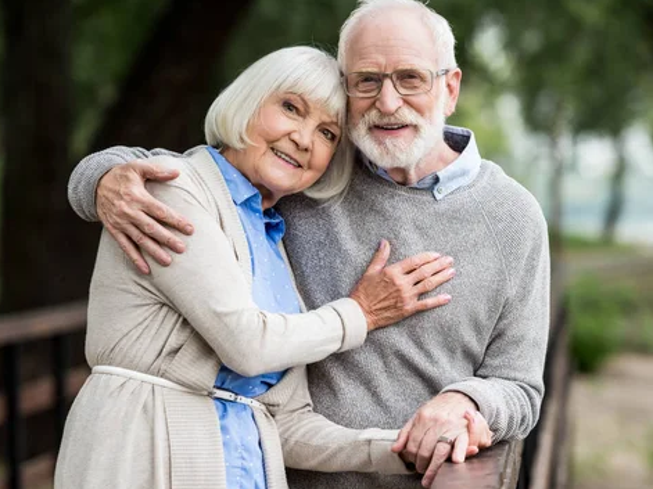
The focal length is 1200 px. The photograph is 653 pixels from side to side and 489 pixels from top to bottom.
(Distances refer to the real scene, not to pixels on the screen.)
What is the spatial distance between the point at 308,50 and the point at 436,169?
0.42m

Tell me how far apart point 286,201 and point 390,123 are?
313mm

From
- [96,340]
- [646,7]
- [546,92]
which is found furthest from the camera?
[546,92]

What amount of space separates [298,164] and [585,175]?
4180 cm

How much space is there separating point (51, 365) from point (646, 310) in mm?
12311

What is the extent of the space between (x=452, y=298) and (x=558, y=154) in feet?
56.0

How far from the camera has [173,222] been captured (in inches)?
87.5

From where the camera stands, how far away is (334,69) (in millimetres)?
2491

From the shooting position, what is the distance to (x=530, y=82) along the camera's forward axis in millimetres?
15032

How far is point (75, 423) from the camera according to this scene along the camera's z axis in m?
2.27

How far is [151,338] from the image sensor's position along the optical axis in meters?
2.26

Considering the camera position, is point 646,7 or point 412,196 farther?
point 646,7

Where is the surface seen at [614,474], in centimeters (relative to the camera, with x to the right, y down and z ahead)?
(238, 190, 991)

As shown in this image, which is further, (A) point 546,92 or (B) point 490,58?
(A) point 546,92

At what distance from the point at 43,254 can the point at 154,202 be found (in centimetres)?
551

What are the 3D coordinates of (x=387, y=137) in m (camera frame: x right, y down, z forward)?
(0.13, -0.22, 2.53)

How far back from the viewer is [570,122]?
2783 centimetres

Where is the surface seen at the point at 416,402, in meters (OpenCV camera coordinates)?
(0.19, 0.34, 2.55)

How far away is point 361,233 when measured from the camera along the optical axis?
8.56 feet

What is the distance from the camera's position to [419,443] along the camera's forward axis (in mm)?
2276

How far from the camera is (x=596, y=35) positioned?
11.9m

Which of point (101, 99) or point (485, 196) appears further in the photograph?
point (101, 99)

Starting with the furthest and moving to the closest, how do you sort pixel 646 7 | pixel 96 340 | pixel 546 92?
pixel 546 92 > pixel 646 7 > pixel 96 340
